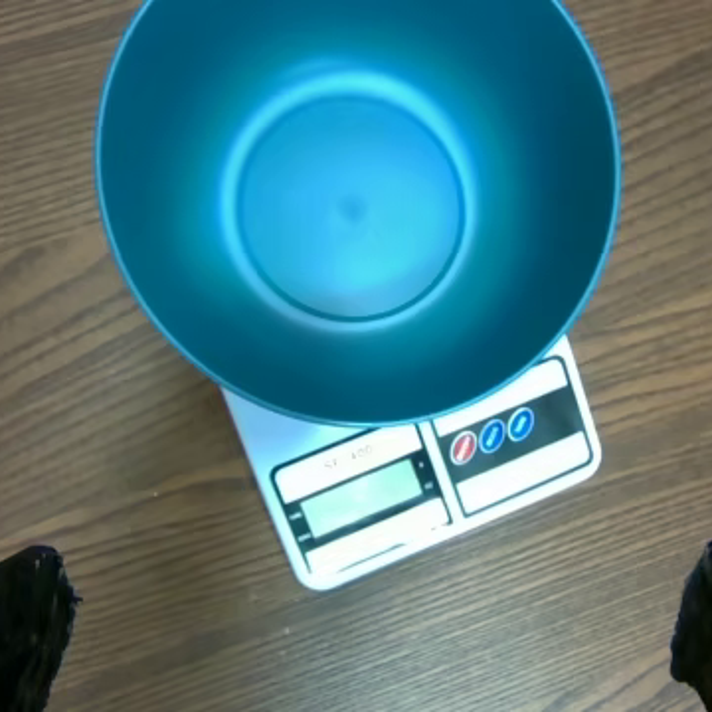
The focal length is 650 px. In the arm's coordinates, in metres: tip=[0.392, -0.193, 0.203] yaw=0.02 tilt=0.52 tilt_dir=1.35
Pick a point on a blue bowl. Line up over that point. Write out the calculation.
Blue bowl: at (358, 149)
Spot straight below the gripper: (324, 456)
Gap right in the picture ~ 0.011 m
Gap up in the picture ~ 0.128 m
Picture right, in the arm's axes = (cos(yaw), sin(yaw)) = (cos(0.02), sin(0.02)) = (1.000, 0.020)
Picture up, in the arm's axes = (-sin(yaw), cos(yaw)) = (-0.020, 1.000)
Move = gap right * picture right + gap up * picture up = 0.011 * (1.000, 0.020) + 0.128 * (-0.020, 1.000) = (0.008, 0.128) m
Goal = tip + move = (0.392, -0.193) + (0.008, 0.128) = (0.400, -0.065) m
Length of the move = sqrt(0.008**2 + 0.128**2) = 0.128 m
Lined up already (within 0.02 m)? 0.128 >= 0.02, so no
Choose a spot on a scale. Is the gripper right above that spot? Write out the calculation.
Scale: at (372, 491)
Spot straight below the gripper: (324, 456)
Gap right in the picture ~ 0.022 m
Gap up in the picture ~ -0.015 m
Picture right, in the arm's axes = (cos(yaw), sin(yaw)) = (cos(0.02), sin(0.02)) = (1.000, 0.020)
Picture up, in the arm's axes = (-sin(yaw), cos(yaw)) = (-0.020, 1.000)
Move = gap right * picture right + gap up * picture up = 0.022 * (1.000, 0.020) + (-0.015) * (-0.020, 1.000) = (0.022, -0.015) m
Goal = tip + move = (0.392, -0.193) + (0.022, -0.015) = (0.414, -0.208) m
Length of the move = sqrt(0.022**2 + (-0.015)**2) = 0.027 m
Lined up (within 0.02 m)? 0.027 >= 0.02, so no
